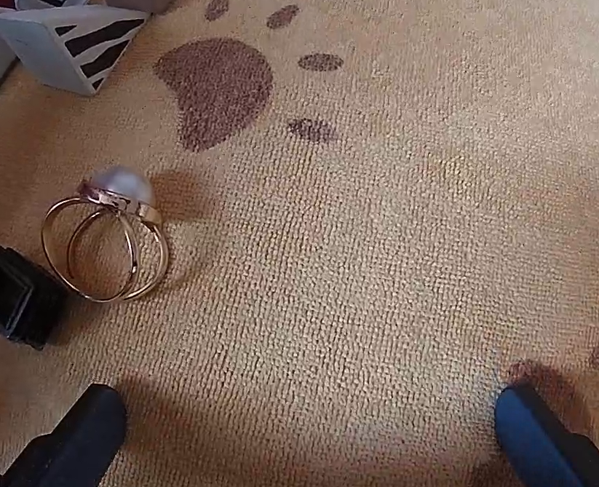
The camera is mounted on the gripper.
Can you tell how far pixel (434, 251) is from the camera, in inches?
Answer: around 4.7 in
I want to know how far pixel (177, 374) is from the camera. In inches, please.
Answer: around 4.4 in
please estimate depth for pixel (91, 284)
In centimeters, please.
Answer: around 11.9 cm
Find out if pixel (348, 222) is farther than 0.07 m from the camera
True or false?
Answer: true
